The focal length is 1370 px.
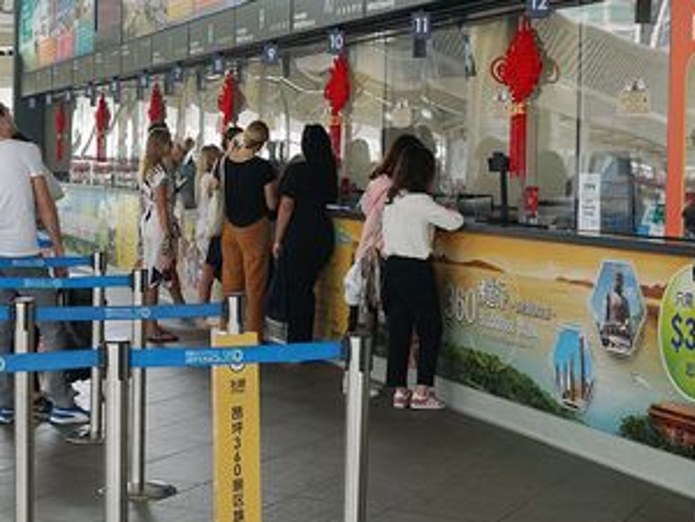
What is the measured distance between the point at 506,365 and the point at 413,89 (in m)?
2.77

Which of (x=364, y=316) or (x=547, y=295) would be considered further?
(x=364, y=316)

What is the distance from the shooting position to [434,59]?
9.14 m

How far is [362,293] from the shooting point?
8.20 metres

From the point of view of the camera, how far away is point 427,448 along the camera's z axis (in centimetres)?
686

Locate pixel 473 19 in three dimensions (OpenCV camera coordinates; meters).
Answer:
(0.78, -1.49, 8.45)

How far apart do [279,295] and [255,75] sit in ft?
10.7

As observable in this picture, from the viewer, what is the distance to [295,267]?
931 centimetres

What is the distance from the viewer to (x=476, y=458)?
263 inches

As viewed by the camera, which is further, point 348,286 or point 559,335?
point 348,286

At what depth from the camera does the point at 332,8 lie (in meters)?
9.47

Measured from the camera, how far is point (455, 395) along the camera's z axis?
26.1 feet

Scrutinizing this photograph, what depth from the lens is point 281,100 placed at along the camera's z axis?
463 inches

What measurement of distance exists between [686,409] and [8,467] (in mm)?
3080

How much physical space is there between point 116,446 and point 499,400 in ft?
13.6

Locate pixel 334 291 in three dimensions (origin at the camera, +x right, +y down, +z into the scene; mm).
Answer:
(-90, 205, 9549)

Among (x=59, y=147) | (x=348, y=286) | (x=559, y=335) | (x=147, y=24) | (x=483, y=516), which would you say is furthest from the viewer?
(x=59, y=147)

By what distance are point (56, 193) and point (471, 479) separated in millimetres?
2947

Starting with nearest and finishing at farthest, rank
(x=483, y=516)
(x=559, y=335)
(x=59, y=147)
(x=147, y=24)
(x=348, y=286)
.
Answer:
(x=483, y=516) < (x=559, y=335) < (x=348, y=286) < (x=147, y=24) < (x=59, y=147)

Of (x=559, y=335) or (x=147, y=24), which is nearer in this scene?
(x=559, y=335)

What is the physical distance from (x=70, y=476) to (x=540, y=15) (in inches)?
133

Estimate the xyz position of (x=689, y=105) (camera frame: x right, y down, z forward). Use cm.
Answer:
(160, -73, 644)

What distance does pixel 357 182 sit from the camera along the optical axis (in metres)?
10.3
